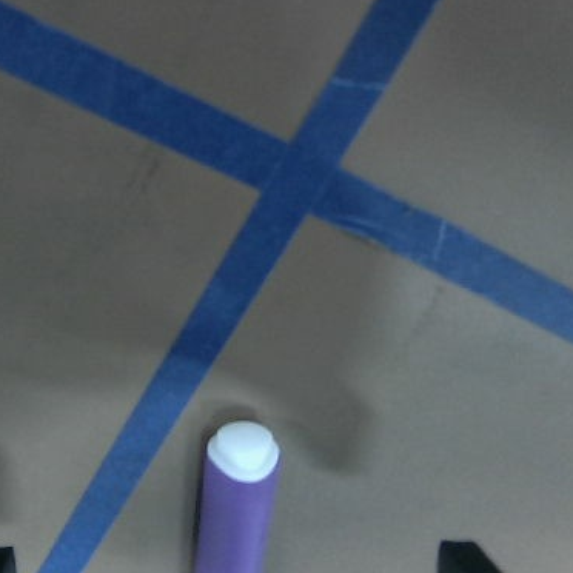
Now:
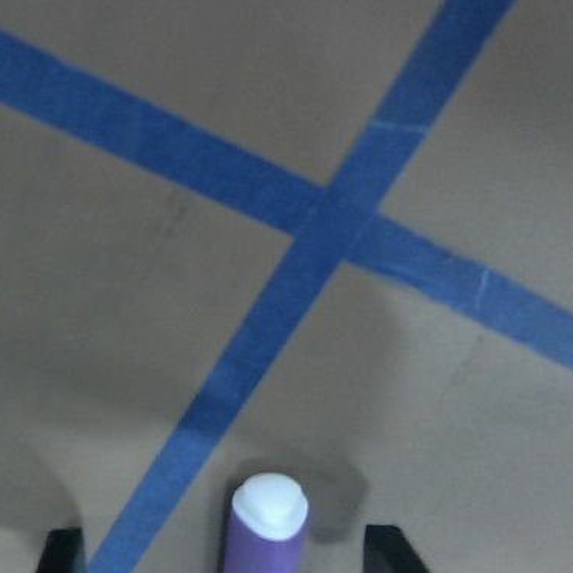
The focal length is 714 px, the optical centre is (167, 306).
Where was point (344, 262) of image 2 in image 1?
[309, 215]
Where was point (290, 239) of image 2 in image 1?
[257, 193]
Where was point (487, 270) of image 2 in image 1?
[444, 223]
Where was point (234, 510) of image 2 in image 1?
[210, 456]
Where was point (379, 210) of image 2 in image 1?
[341, 165]
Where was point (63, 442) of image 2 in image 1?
[47, 392]
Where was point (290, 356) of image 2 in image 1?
[260, 307]
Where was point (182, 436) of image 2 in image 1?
[159, 387]
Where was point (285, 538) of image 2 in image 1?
[258, 480]
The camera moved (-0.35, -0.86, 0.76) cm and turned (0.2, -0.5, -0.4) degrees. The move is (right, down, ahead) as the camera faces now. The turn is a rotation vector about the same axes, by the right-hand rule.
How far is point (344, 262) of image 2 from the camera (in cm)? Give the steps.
In image 1: (309, 215)
Lens distortion: small
With the camera's turn undone = (309, 215) rotated by (-0.2, 0.5, 0.4) degrees = (316, 218)
Shift in y = 218 - 262 = -44 px
Pixels from centre = 218 - 306 = -88 px
Depth = (focal length * move down - pixels from centre * move ahead) / shift = (714 * (-0.86) - (-88) * 0.76) / (-44) = (-614.04 - (-66.88)) / (-44) = -547.16 / (-44) = 12.4 cm
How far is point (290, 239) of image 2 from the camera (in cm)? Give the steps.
In image 1: (257, 193)
Lens distortion: small
With the camera's turn undone = (257, 193) rotated by (-0.2, 0.5, 0.4) degrees = (264, 196)
Shift in y = 196 - 239 = -43 px
Pixels from centre = 196 - 306 = -110 px
Depth = (focal length * move down - pixels from centre * move ahead) / shift = (714 * (-0.86) - (-110) * 0.76) / (-43) = (-614.04 - (-83.6)) / (-43) = -530.44 / (-43) = 12.3 cm
